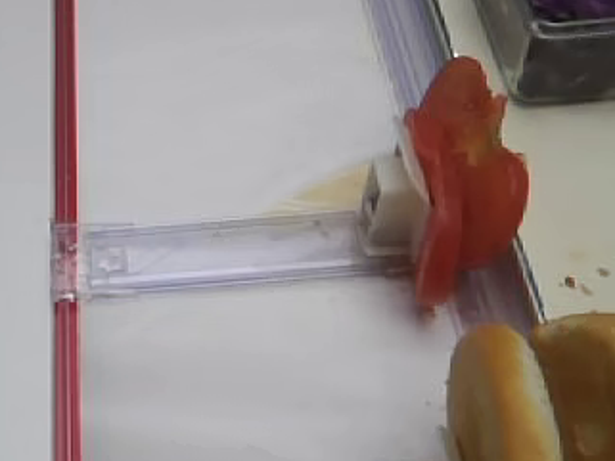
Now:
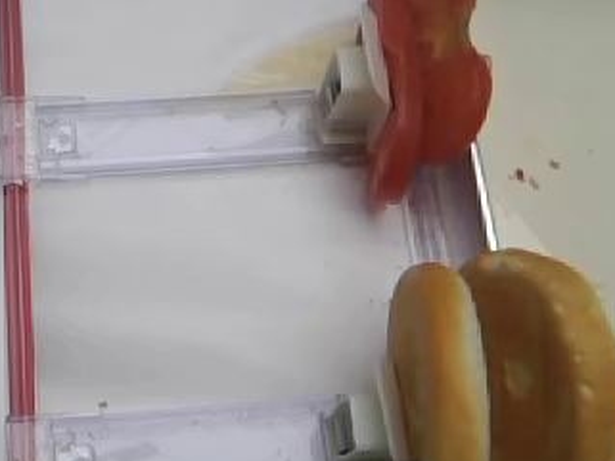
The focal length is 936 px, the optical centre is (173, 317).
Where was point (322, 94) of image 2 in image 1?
[363, 211]
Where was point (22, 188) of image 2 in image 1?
[72, 304]
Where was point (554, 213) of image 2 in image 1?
hidden
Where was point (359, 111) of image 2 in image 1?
[400, 218]
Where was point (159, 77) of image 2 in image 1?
[206, 205]
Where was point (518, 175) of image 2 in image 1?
[568, 282]
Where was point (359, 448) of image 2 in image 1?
out of view
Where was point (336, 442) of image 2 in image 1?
out of view
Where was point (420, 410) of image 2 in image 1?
out of view
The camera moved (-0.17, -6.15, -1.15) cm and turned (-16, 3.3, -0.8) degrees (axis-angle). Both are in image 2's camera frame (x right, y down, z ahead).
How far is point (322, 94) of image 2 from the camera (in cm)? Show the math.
In image 1: (363, 211)
Lens distortion: small
Corrected for the turn = (363, 211) rotated by (16, -3.3, 0.8) degrees = (323, -65)
Disparity in y = -65 - 94 = -159 px
Pixels from centre = -65 - 317 = -382 px
Depth = (focal length · move down - pixels from centre · move ahead) / disparity = (936 · (-6.15) - (-382) · (-1.15)) / (-159) = (-5756.4 - 439.3) / (-159) = -6195.7 / (-159) = 39.0 cm
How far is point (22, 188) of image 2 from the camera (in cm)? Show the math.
In image 1: (72, 304)
Lens distortion: small
Corrected for the turn = (72, 304) rotated by (16, -3.3, 0.8) degrees = (13, 31)
Disparity in y = 31 - 188 = -157 px
Pixels from centre = 31 - 317 = -286 px
Depth = (focal length · move down - pixels from centre · move ahead) / disparity = (936 · (-6.15) - (-286) · (-1.15)) / (-157) = (-5756.4 - 328.9) / (-157) = -6085.3 / (-157) = 38.8 cm
